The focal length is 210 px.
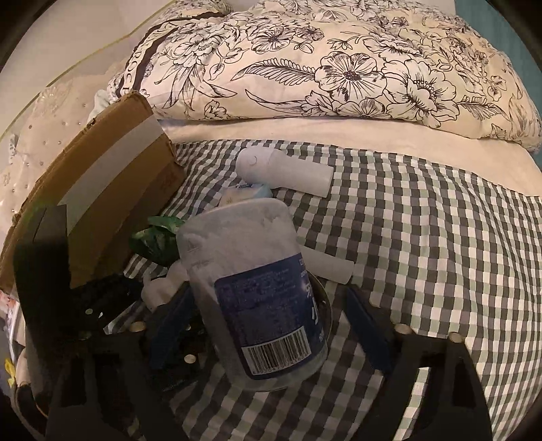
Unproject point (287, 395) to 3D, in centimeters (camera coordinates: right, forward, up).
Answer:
(1.1, 11.2, -11.8)

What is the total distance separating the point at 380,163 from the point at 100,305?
299 mm

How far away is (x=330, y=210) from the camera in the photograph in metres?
0.194

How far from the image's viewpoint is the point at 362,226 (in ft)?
0.571

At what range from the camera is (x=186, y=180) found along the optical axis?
0.280 meters

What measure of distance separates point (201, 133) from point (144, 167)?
0.196m

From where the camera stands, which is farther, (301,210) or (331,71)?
(331,71)

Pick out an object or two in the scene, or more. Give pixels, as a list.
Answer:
- clear jar (251, 288)

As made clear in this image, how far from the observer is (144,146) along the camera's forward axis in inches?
7.79

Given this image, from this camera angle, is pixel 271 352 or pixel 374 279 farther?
pixel 374 279

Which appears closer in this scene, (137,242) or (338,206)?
(137,242)

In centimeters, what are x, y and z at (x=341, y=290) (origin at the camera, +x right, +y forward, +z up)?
(5.4, 14.9, -4.8)

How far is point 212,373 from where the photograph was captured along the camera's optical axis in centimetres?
12.9

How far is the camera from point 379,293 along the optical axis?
139 mm

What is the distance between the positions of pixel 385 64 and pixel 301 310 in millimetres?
327

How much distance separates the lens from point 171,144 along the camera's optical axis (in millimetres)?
237

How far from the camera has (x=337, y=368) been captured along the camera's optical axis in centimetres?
11.7

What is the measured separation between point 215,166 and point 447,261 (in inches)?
11.60
